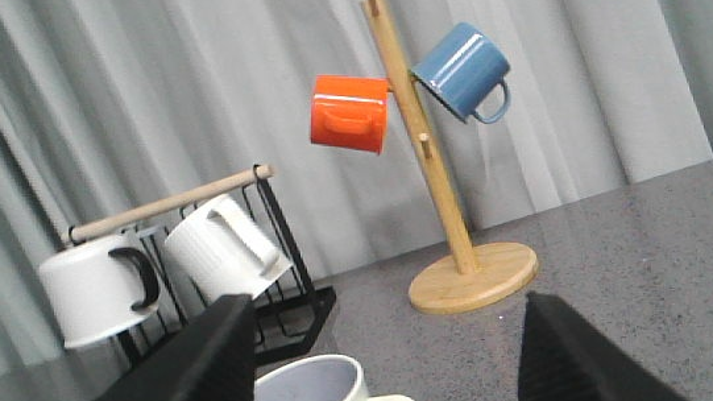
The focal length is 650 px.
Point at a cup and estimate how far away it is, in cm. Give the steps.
Position in the image: (464, 67)
Endpoints: (444, 105), (499, 50)
Size in pixels = √((499 − 444)² + (105 − 50)²) = 78 px
True size ≈ 7.1 cm
Distance = focal length × true size / size in pixels = 650 × 7.1 / 78 = 59.2 cm
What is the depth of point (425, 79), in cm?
59.7
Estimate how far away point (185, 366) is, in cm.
8.6
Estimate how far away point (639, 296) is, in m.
0.51
